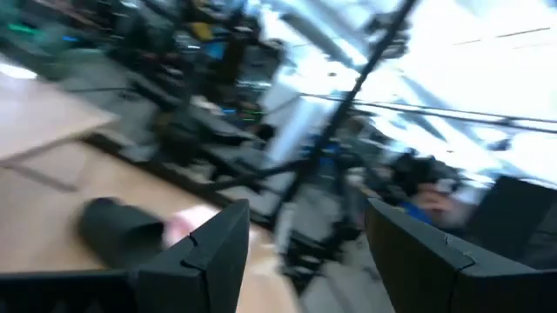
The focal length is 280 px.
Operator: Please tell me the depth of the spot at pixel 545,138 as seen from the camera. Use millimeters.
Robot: It's about 3309 millimeters away.
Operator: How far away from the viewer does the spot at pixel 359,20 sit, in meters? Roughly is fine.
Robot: Somewhere near 2.90 meters.
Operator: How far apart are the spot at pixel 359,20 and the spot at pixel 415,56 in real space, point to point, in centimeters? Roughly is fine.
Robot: The distance is about 99 centimeters.
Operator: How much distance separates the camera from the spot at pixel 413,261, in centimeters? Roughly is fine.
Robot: 7 centimeters.
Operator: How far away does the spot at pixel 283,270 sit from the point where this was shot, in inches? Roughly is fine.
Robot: I'd say 26 inches.
